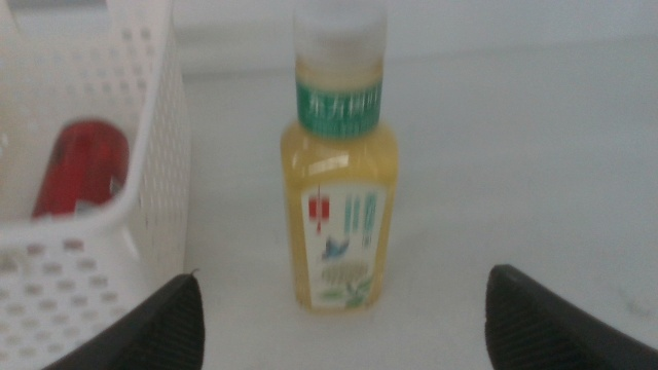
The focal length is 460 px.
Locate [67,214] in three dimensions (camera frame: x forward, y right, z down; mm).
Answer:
(290, -162, 18)

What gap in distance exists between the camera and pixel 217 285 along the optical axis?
0.339 metres

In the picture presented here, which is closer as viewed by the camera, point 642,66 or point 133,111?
point 133,111

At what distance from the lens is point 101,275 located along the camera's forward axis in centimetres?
21.2

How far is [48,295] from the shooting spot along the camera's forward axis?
0.696 ft

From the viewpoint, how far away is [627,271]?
340 millimetres

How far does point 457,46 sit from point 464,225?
0.954 feet

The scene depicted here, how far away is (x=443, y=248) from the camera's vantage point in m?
0.358

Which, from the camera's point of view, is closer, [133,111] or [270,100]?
[133,111]

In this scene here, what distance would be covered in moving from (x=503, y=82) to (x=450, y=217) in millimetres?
237

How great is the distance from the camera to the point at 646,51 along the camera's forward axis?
588 millimetres

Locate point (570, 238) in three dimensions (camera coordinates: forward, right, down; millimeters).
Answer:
(364, 187, 42)

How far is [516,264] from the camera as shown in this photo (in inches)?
13.61

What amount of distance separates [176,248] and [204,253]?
0.046 meters

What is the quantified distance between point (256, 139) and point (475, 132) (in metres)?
0.218

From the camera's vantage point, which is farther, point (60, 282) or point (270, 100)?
point (270, 100)

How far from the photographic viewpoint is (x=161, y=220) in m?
0.270
